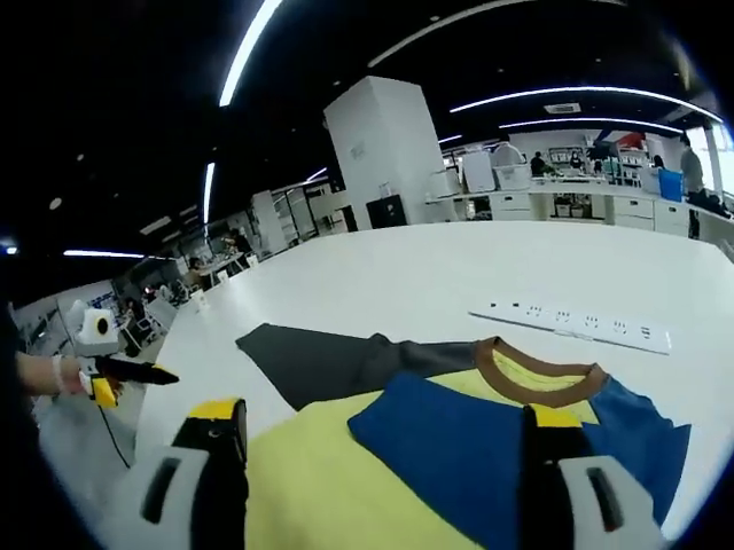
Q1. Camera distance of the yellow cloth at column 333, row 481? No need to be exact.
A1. 0.15 meters

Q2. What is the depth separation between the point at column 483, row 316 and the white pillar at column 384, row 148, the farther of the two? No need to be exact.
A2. 2.05 meters

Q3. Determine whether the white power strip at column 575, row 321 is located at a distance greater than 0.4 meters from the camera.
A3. no

